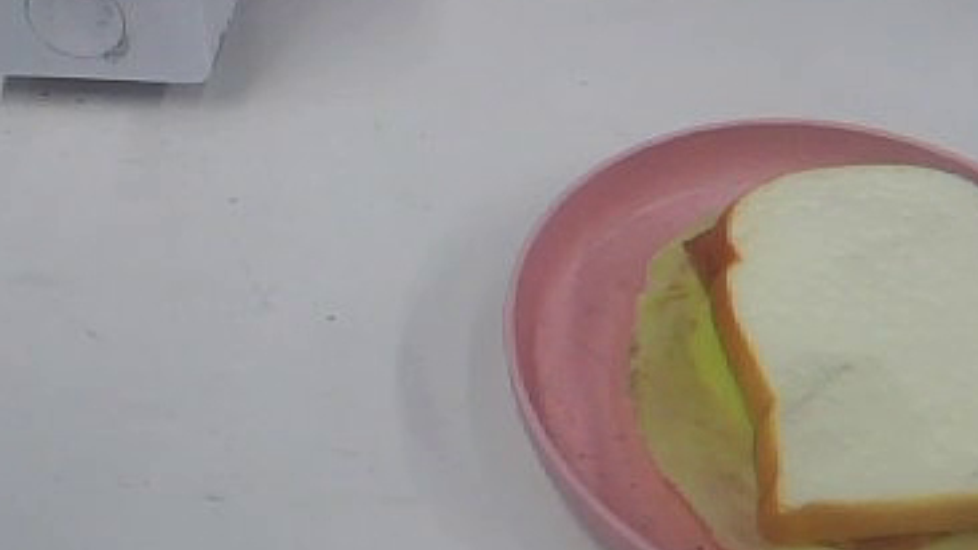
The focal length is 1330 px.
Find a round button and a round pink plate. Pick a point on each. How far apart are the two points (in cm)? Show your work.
Round button: at (76, 14), depth ≈ 48.9 cm
Round pink plate: at (594, 241), depth ≈ 47.0 cm
Gap across the image ≈ 20.5 cm
Depth gap = 48.9 − 47.0 = 1.9 cm
Straight-line distance = √(gap across the image² + depth gap²) = √(20.5² + 1.9²) = 20.6 cm
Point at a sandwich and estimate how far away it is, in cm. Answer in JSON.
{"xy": [872, 399], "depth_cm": 38.0}
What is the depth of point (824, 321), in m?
0.398
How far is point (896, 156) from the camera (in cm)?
48.1
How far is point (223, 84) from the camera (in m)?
0.539
